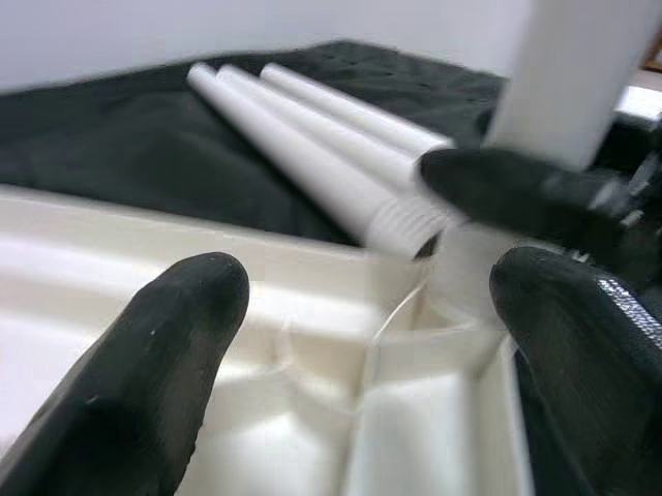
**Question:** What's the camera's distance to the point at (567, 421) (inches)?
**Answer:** 2.8

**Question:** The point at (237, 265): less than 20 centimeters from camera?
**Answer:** yep

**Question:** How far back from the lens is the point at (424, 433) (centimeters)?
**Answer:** 14.6

